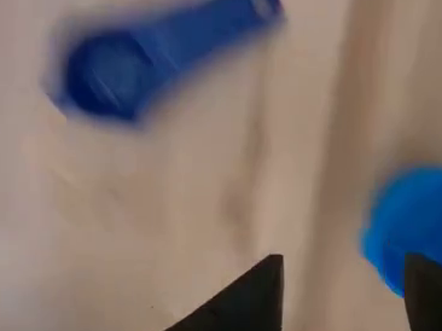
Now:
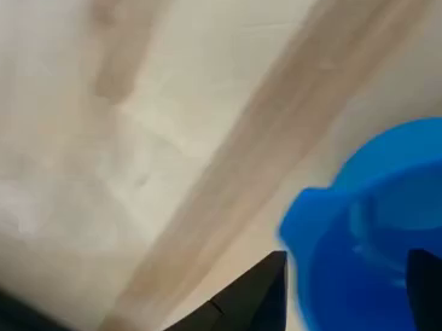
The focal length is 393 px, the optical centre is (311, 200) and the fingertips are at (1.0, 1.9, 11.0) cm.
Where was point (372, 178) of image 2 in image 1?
[390, 218]
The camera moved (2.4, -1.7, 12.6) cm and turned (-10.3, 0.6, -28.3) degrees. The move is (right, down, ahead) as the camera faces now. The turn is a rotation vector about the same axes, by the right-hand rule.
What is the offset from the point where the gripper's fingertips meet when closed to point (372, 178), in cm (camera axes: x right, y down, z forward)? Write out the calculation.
Match in image 1: (390, 218)
Lens distortion: too large to triangulate
Estimated depth ≈ 9.0 cm
Right of the camera = (x - centre x) · depth / focal length = (372 - 311) · 9.0 / 393 = 1.4 cm
Down from the camera = (y - centre y) · depth / focal length = (178 - 200) · 9.0 / 393 = -0.5 cm
Offset = (right, down, depth) - fingertips = (1.4, -0.5, 9.0) - (1.0, 1.9, 11.0) = (0.4, -2.4, -2.0) cm
Between the fingers? no
